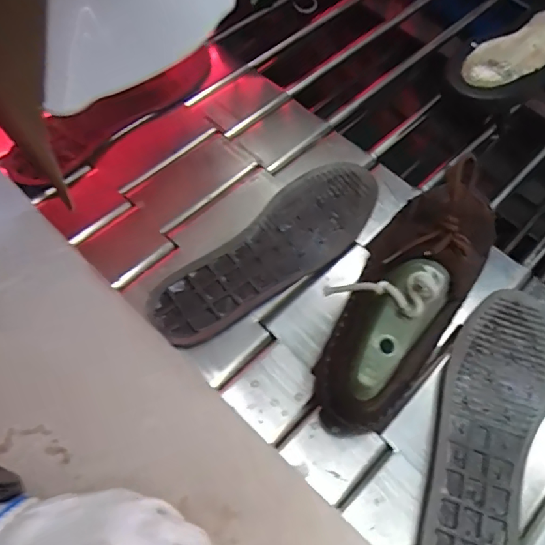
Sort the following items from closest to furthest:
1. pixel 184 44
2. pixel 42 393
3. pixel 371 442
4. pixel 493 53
pixel 42 393 < pixel 371 442 < pixel 184 44 < pixel 493 53

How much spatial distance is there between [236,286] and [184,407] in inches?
5.15

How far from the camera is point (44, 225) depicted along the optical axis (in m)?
0.407

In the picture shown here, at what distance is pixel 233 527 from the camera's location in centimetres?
30.5

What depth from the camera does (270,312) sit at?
17.07 inches

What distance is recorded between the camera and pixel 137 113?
512mm

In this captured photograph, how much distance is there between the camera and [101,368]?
1.147 ft

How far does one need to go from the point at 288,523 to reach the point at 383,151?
385 mm

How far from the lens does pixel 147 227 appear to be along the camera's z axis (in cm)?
50.5

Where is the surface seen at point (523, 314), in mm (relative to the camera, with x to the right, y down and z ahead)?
(227, 38, 441)

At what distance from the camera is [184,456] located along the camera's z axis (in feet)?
1.056

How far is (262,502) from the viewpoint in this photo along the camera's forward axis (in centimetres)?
31.3

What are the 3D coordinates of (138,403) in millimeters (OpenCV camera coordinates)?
(-93, 91, 338)

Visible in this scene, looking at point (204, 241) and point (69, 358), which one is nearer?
point (69, 358)

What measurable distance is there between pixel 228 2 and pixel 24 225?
250 millimetres

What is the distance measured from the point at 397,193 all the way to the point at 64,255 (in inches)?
12.79

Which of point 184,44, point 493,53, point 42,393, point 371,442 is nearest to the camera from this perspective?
point 42,393

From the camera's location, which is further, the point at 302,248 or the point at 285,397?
the point at 302,248

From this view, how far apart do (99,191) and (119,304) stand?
0.165 meters

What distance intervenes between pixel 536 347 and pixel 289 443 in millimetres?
232

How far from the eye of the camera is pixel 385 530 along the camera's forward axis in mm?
356

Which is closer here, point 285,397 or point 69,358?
point 69,358

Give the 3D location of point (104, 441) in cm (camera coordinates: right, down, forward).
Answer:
(-11.3, 11.3, 32.7)
